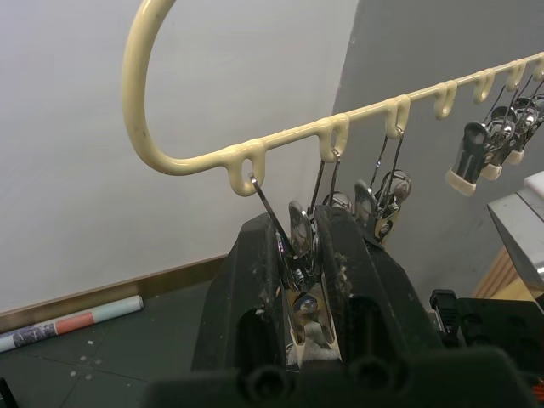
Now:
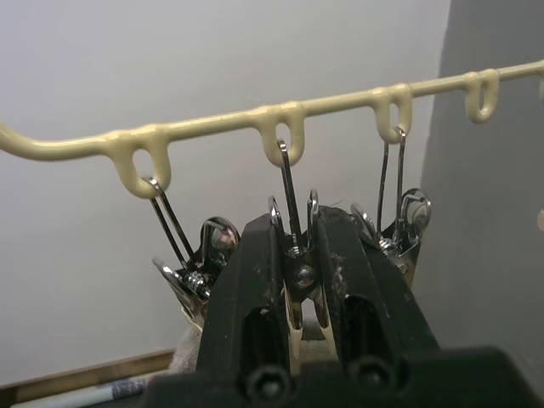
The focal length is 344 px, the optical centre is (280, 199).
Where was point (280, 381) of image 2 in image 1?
on the gripper
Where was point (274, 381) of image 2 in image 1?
on the gripper
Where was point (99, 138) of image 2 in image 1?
moved
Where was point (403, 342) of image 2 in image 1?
on the gripper
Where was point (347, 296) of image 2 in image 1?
on the gripper
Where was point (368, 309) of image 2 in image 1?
on the gripper
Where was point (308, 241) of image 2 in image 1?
on the gripper
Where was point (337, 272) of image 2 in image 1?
on the gripper
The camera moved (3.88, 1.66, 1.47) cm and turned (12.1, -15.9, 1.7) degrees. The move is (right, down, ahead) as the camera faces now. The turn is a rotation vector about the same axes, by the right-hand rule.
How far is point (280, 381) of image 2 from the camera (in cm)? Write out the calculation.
Same point in image 1: it moves with the camera, so can't triangulate
Depth ~ 5.5 cm
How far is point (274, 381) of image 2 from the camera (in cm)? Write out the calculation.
Same point in image 1: it moves with the camera, so can't triangulate
Depth ~ 5.5 cm
